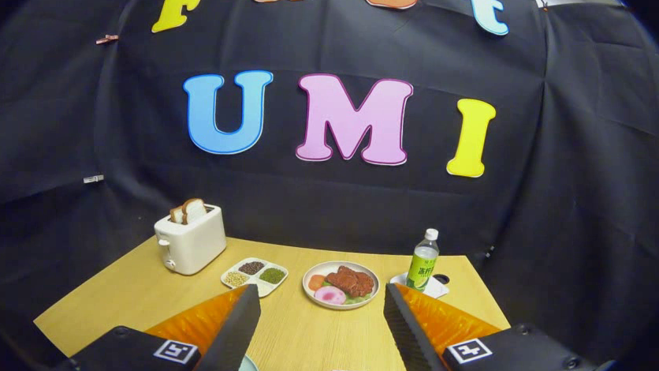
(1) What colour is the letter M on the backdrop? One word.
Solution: Pink
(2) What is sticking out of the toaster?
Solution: slices of bread
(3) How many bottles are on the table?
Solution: one bottle
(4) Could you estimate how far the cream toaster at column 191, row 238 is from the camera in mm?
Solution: Estimated at 625 mm.
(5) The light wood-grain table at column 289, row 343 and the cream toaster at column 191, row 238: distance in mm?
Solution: I'd say 411 mm.
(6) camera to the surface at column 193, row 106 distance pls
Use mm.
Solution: Maybe 754 mm.
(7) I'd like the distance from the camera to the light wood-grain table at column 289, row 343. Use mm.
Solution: Approximately 432 mm.
